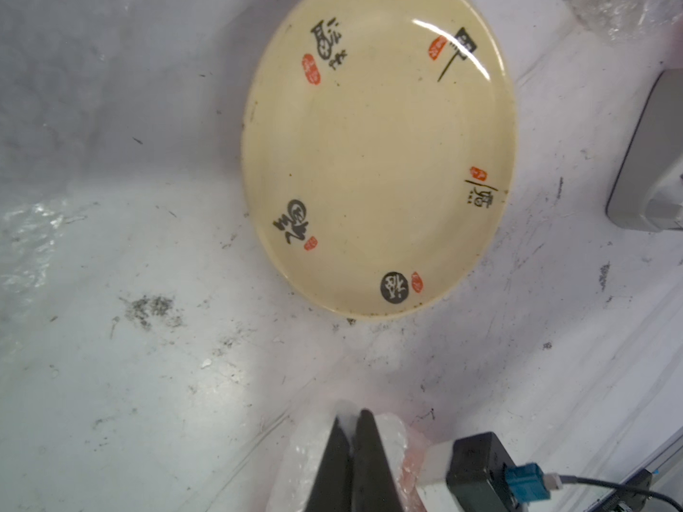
[request] Is the point at column 301, row 104 nearer than 57mm to the camera or not?
(A) No (B) Yes
[reply] A
[request] What's the distance from my viewpoint to the cream plate at column 377, row 147?
(A) 343mm (B) 735mm (C) 160mm (D) 75mm
[reply] C
[request] Who is nearer to the camera, the point at column 260, row 399 or the point at column 610, row 314?
(A) the point at column 610, row 314 (B) the point at column 260, row 399
[reply] B
[request] How far is the cream plate at column 377, row 147 from the point at column 301, row 104?
(A) 45mm (B) 24mm
[reply] A
[request] Which is nearest the camera out of the point at column 558, row 462 and the point at column 24, row 56?
(A) the point at column 558, row 462 (B) the point at column 24, row 56
[reply] B
[request] Q: distance between the point at column 24, row 56 and the point at column 156, row 249?
(A) 231mm (B) 39mm (C) 70mm (D) 127mm
[reply] C
[request] What's the distance to the point at column 156, row 249 from the camera position?
(A) 64mm (B) 138mm
[reply] B
